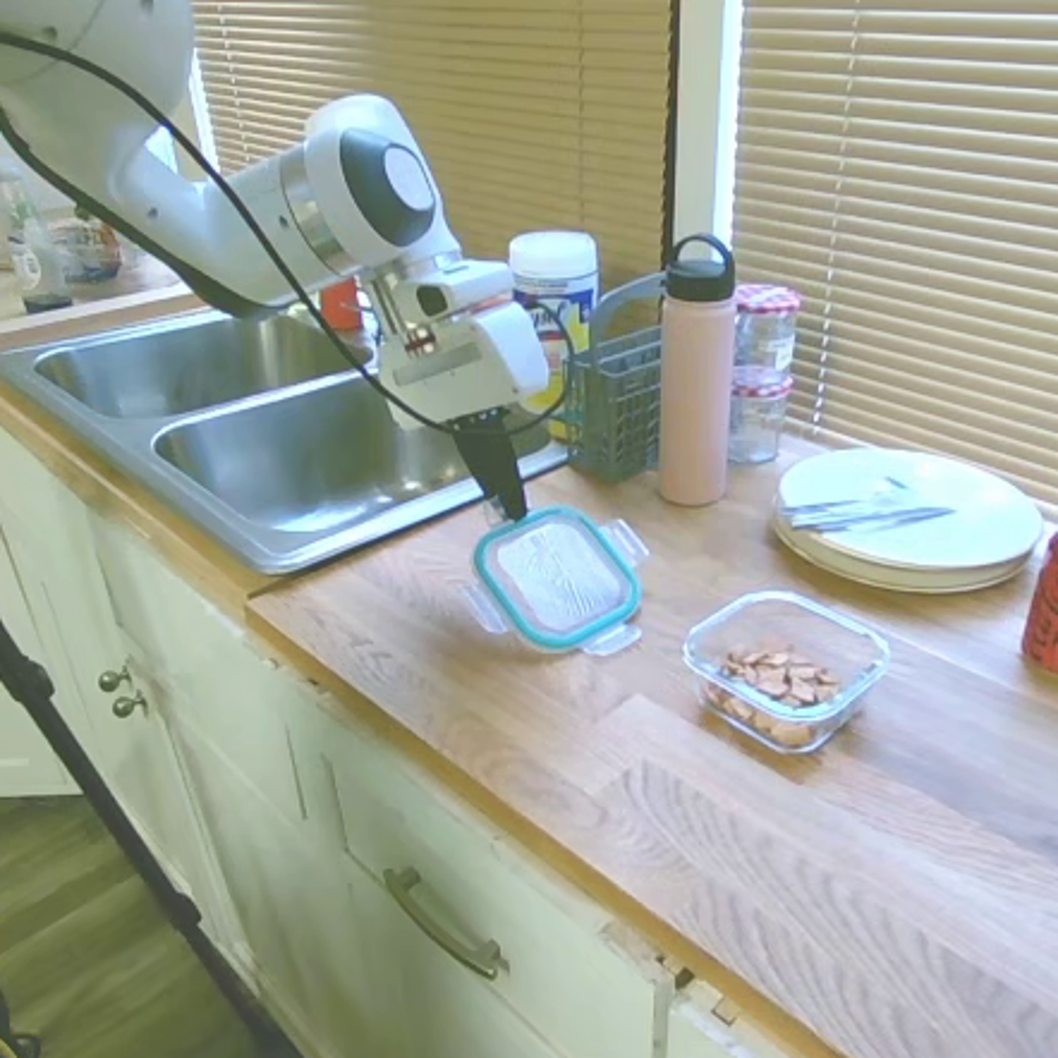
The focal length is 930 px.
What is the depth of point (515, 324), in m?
0.716
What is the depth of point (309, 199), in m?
0.629
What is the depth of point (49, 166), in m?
0.511
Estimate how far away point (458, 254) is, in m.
0.750
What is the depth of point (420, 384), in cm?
81.1
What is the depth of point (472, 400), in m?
0.765
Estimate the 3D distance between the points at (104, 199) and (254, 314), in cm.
15.4
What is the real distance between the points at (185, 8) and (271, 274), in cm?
22.0
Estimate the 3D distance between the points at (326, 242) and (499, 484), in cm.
24.7
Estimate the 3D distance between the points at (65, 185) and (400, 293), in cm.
24.5
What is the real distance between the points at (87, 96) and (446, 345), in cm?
34.2
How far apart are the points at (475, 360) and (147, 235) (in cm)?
23.9
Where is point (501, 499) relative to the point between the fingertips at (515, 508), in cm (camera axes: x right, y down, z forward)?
-1.1, -0.8, -1.1
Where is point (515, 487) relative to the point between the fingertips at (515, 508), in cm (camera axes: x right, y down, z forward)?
0.1, -1.8, -1.2
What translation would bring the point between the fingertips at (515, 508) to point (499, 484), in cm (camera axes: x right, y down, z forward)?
-1.2, -2.0, -1.9
